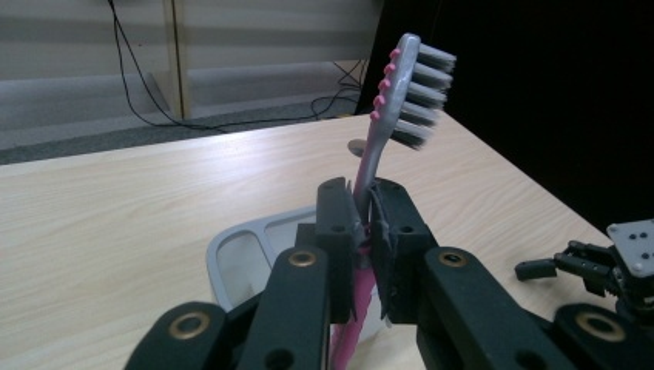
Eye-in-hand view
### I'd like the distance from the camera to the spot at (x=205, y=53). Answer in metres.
1.40 metres

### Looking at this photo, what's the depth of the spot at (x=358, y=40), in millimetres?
1798 millimetres

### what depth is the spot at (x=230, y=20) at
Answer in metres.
1.36 metres

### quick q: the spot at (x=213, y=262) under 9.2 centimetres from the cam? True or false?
False

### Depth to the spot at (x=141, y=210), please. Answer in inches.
14 inches

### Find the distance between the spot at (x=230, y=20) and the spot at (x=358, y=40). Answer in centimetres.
72 centimetres

